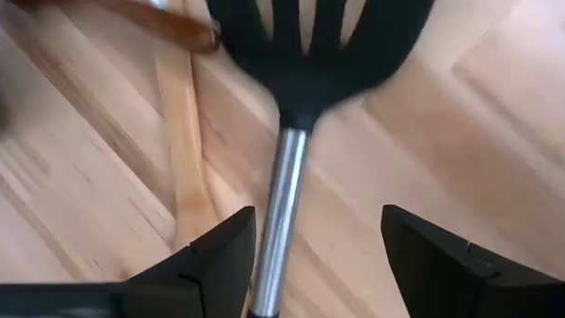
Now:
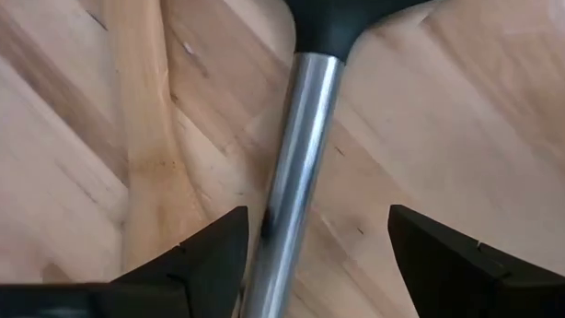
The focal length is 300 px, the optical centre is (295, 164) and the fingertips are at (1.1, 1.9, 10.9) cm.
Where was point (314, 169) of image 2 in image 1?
[295, 200]
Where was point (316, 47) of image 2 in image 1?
[292, 124]
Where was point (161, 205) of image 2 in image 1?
[197, 228]
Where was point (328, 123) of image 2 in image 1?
[302, 171]
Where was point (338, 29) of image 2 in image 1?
[305, 113]
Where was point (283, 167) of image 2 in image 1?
[275, 200]
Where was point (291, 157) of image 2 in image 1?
[279, 193]
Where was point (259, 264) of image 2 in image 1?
[262, 269]
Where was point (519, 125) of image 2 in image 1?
[434, 171]
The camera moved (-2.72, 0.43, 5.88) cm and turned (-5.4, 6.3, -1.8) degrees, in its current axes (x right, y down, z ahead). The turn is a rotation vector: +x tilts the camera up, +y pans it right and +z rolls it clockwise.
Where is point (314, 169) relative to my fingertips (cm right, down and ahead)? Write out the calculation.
Match in image 1: (295, 200)
Lens distortion: small
Without the rotation = (295, 200) rotated by (5.4, -6.3, 1.8) degrees = (261, 171)
Disparity in x = 261 - 314 = -53 px
Pixels from centre = 261 - 295 = -34 px
Depth = (focal length * move right - pixels from centre * move ahead) / disparity = (300 * (-2.72) - (-34) * 5.88) / (-53) = (-816 - (-199.92)) / (-53) = -616.08 / (-53) = 11.6 cm
Right of the camera = (x - centre x) * depth / focal length = (314 - 295) * 11.6 / 300 = 0.7 cm
Down from the camera = (y - centre y) * depth / focal length = (169 - 164) * 11.6 / 300 = 0.2 cm
From the fingertips = (right, down, depth) - fingertips = (0.7, 0.2, 11.6) - (1.1, 1.9, 10.9) = (-0.4, -1.7, 0.7) cm
If I closed now, would that point be between the fingertips? maybe
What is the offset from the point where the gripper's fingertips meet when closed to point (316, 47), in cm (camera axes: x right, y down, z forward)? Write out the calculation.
Match in image 1: (292, 124)
Lens distortion: small
Without the rotation = (292, 124) rotated by (5.4, -6.3, 1.8) degrees = (260, 94)
Disparity in x = 260 - 316 = -56 px
Pixels from centre = 260 - 295 = -35 px
Depth = (focal length * move right - pixels from centre * move ahead) / disparity = (300 * (-2.72) - (-35) * 5.88) / (-56) = (-816 - (-205.8)) / (-56) = -610.2 / (-56) = 10.9 cm
Right of the camera = (x - centre x) * depth / focal length = (316 - 295) * 10.9 / 300 = 0.8 cm
Down from the camera = (y - centre y) * depth / focal length = (47 - 164) * 10.9 / 300 = -4.3 cm
From the fingertips = (right, down, depth) - fingertips = (0.8, -4.3, 10.9) - (1.1, 1.9, 10.9) = (-0.3, -6.2, 0.0) cm
If I closed now, would that point be between the fingertips? no
